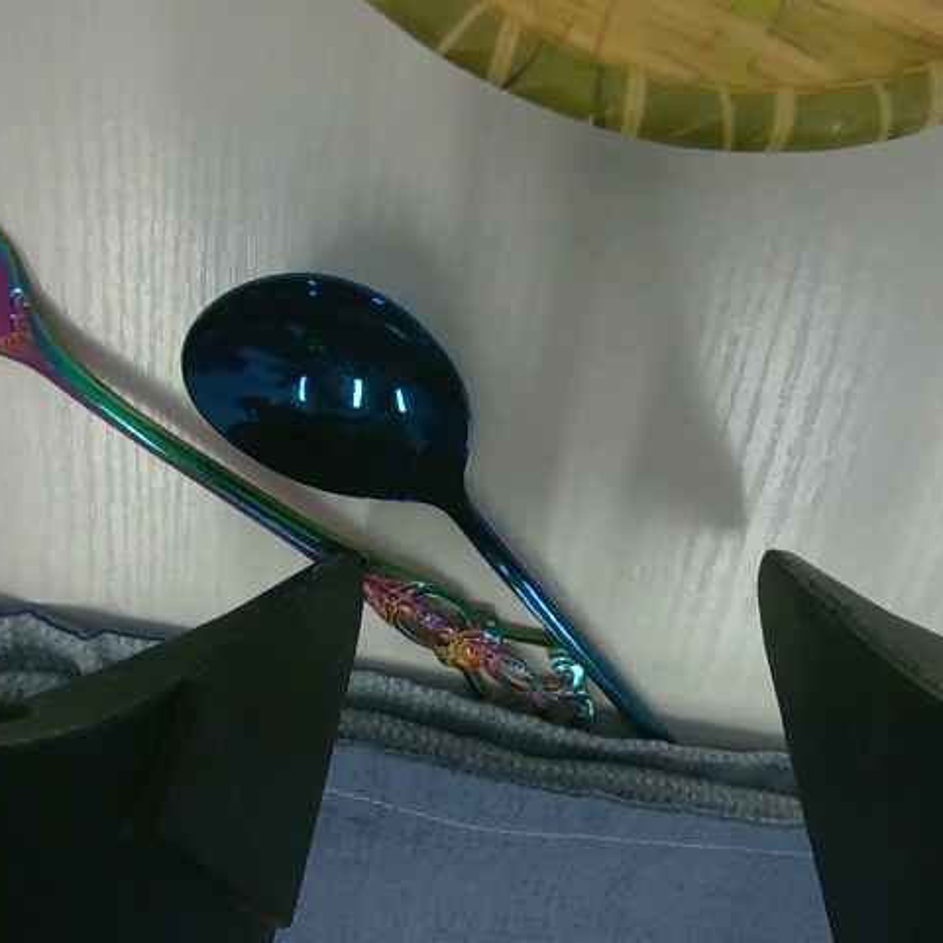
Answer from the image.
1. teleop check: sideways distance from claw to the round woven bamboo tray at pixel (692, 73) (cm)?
1.8 cm right
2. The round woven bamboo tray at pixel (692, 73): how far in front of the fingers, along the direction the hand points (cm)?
3.0 cm
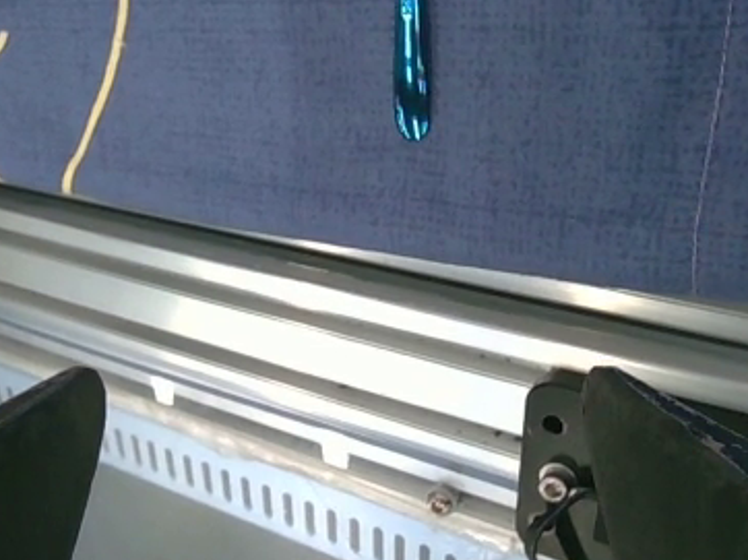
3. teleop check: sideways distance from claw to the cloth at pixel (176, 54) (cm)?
6.1 cm left
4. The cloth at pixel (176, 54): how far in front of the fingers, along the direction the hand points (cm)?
16.1 cm
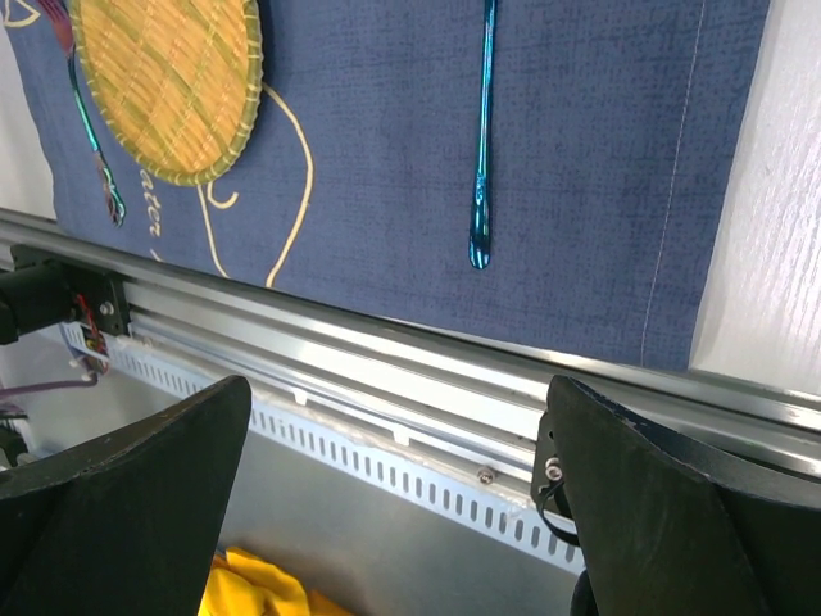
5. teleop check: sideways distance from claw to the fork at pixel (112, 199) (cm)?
25.5 cm left
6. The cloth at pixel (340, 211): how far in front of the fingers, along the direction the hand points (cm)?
16.4 cm
